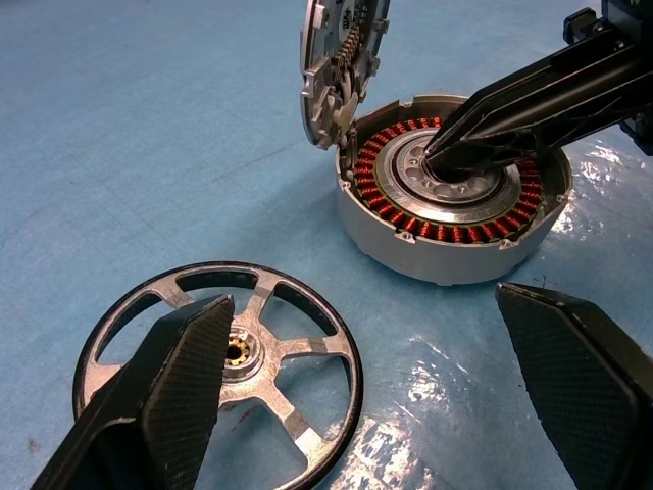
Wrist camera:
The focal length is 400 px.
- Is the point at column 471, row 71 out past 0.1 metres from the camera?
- Yes
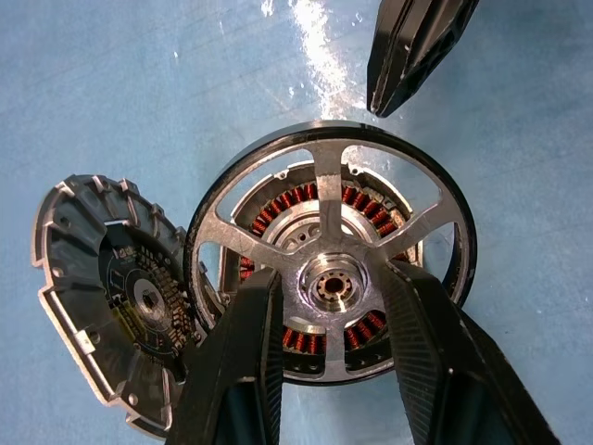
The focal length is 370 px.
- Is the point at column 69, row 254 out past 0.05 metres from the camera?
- Yes
